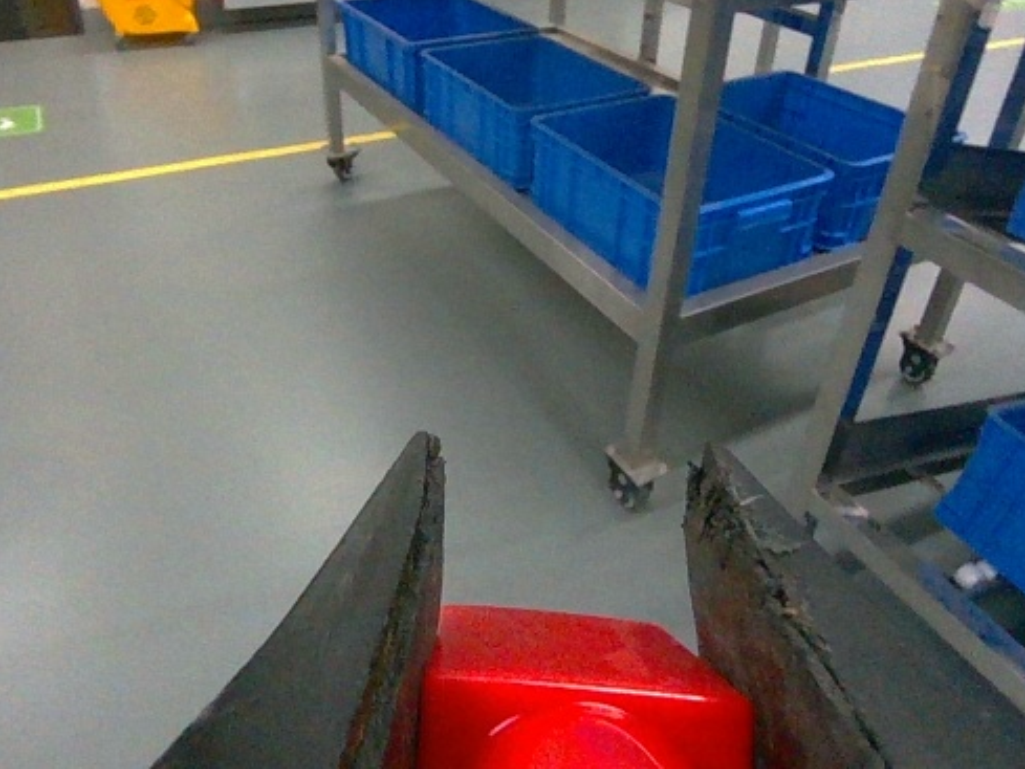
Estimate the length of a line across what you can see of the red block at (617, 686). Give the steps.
Physical span ≈ 2.9 cm
Edges: (424, 686), (732, 686)
Span in pixels = 732 - 424 = 308 px
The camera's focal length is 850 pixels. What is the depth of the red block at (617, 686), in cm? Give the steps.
Depth = focal length · physical span / span in pixels = 850 · 2.9 / 308 = 8.0 cm
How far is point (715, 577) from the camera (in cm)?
9.0
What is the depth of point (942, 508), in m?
1.08
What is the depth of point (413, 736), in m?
0.08
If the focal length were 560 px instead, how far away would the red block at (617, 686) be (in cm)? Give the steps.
Depth = focal length · physical span / span in pixels = 560 · 2.9 / 308 = 5.3 cm
